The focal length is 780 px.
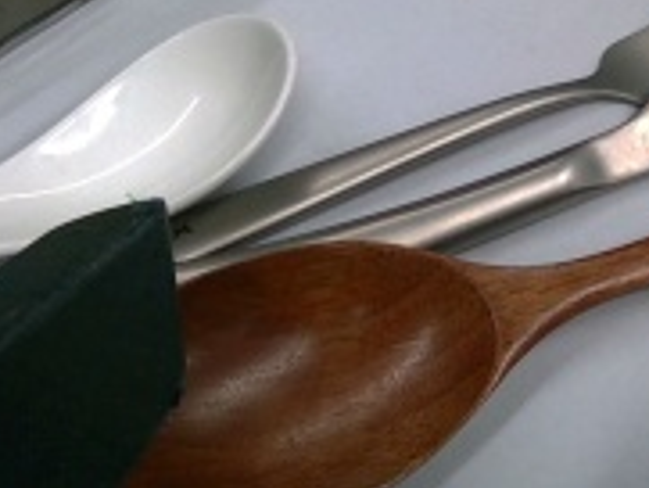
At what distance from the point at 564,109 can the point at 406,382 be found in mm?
73

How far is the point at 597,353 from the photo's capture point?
0.134 meters

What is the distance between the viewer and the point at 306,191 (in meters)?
0.155

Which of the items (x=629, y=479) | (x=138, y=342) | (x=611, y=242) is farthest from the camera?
(x=611, y=242)

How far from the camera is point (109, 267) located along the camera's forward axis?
7.7cm

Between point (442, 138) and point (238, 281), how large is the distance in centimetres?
5.3

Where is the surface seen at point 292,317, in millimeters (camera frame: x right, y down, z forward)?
(-5, 12, 135)

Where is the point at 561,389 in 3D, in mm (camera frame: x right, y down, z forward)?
(41, 25, 132)

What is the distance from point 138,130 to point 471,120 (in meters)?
0.066

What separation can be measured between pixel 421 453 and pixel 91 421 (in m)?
0.061

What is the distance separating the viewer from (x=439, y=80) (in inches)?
6.79

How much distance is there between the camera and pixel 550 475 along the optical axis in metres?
0.125

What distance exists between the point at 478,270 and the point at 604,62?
70 mm

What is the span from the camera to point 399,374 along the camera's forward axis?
0.426ft

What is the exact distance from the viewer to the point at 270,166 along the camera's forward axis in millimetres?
165

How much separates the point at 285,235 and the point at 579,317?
57 mm

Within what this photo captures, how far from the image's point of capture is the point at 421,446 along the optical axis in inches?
4.85

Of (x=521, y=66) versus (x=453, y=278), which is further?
(x=521, y=66)

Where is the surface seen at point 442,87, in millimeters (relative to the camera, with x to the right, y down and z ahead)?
(26, -35, 172)

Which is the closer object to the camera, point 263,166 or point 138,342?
point 138,342

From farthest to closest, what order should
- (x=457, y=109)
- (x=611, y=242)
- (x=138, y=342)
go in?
(x=457, y=109) → (x=611, y=242) → (x=138, y=342)

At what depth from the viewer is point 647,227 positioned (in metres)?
0.146
